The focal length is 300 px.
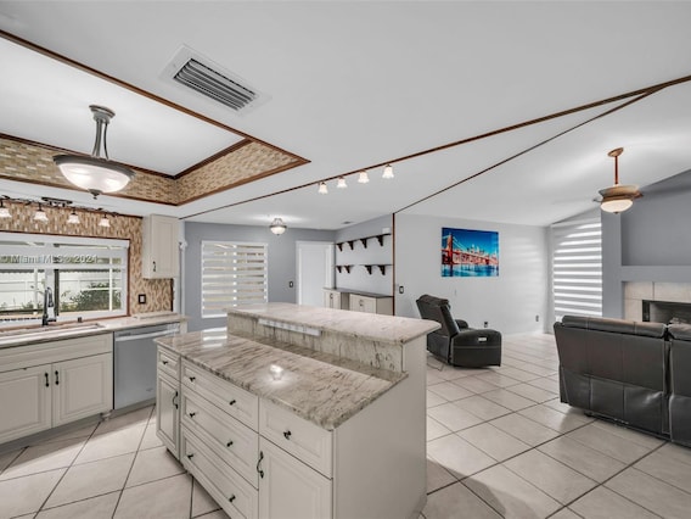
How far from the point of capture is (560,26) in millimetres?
1226

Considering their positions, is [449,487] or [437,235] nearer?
[449,487]

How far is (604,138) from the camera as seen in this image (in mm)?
3498

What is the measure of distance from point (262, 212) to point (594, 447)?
4620 mm

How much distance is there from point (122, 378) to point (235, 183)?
2.45 metres

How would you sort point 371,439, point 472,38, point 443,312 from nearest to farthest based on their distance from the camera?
point 472,38, point 371,439, point 443,312

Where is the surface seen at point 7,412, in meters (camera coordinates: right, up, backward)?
(-2.95, -1.33, -2.49)

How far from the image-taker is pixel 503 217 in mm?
6486

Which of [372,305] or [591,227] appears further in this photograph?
[591,227]

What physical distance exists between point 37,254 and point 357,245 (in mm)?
4999

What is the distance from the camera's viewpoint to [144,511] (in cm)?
190

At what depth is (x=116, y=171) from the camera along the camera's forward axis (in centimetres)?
176

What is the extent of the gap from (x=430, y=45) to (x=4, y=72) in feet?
7.16

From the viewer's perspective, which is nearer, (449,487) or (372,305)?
(449,487)

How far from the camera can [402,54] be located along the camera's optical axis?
4.24 ft

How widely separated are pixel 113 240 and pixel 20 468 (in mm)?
2487

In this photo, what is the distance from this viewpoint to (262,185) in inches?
119

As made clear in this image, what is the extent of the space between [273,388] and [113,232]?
3640mm

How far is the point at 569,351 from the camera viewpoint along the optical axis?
3344 millimetres

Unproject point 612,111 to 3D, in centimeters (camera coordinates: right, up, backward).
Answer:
(223, 124, -266)

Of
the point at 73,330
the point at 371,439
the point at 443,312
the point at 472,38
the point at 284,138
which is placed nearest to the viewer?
the point at 472,38

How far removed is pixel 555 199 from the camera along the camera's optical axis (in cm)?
574

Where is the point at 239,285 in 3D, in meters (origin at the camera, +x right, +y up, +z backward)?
(-2.09, -0.51, -5.80)
